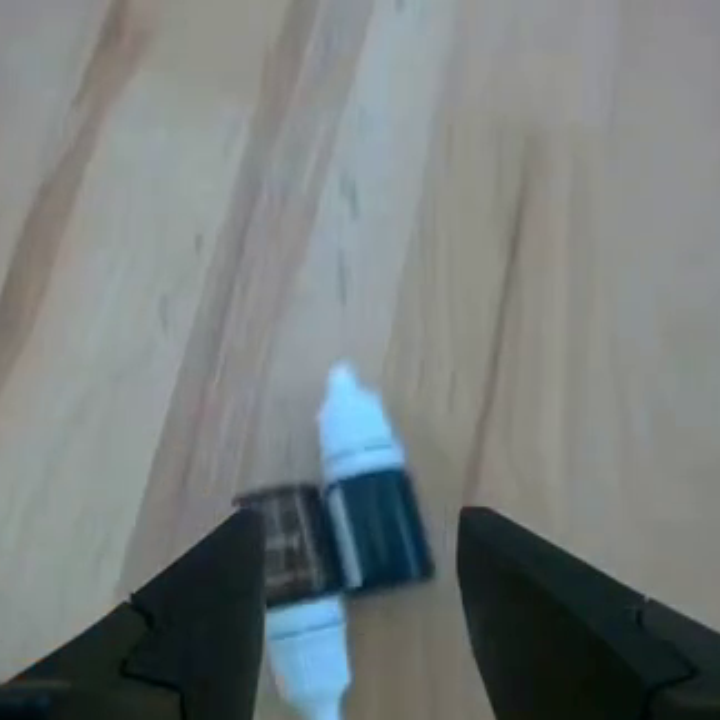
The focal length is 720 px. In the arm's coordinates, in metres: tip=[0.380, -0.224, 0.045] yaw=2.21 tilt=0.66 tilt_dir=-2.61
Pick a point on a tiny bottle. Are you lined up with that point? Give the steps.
Tiny bottle: pixel (385, 556)
Spot straight below the gripper: (328, 555)
Offset right in the image ≈ 0.011 m
Offset up in the image ≈ -0.001 m
Image right, in the arm's axes = (cos(yaw), sin(yaw)) = (cos(2.21), sin(2.21)) = (-0.597, 0.803)
Image up, in the arm's axes = (-sin(yaw), cos(yaw)) = (-0.803, -0.597)
Move = offset right × image right + offset up × image up = 0.011 × (-0.597, 0.803) + (-0.001) × (-0.803, -0.597) = (-0.006, 0.009) m
Goal = tip + move = (0.380, -0.224) + (-0.006, 0.009) = (0.374, -0.215) m
Length of the move = √((-0.006)² + 0.009²) = 0.011 m
Lined up (within 0.02 m)? 0.011 < 0.02, so yes
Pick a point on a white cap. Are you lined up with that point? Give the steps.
White cap: pixel (307, 643)
Spot straight below the gripper: (328, 555)
Offset right in the image ≈ -0.005 m
Offset up in the image ≈ -0.016 m
Image right, in the arm's axes = (cos(yaw), sin(yaw)) = (cos(2.21), sin(2.21)) = (-0.597, 0.803)
Image up, in the arm's axes = (-sin(yaw), cos(yaw)) = (-0.803, -0.597)
Move = offset right × image right + offset up × image up = -0.005 × (-0.597, 0.803) + (-0.016) × (-0.803, -0.597) = (0.016, 0.006) m
Goal = tip + move = (0.380, -0.224) + (0.016, 0.006) = (0.396, -0.218) m
Length of the move = √(0.016² + 0.006²) = 0.017 m
Lined up (within 0.02 m)? 0.017 < 0.02, so yes
